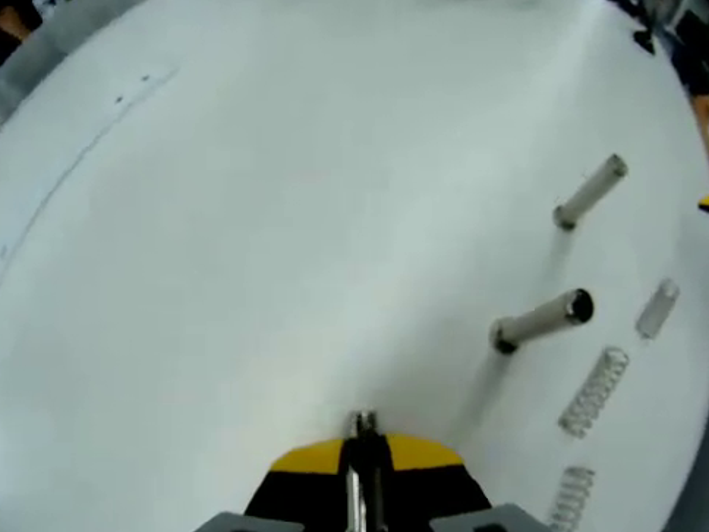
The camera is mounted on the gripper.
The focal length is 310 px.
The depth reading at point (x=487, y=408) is 5 inches.
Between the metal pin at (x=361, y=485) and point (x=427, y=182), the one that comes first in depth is the metal pin at (x=361, y=485).
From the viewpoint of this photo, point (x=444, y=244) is 6 inches away.
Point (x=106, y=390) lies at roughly 5 inches from the camera.
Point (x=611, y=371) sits 5 inches from the camera.
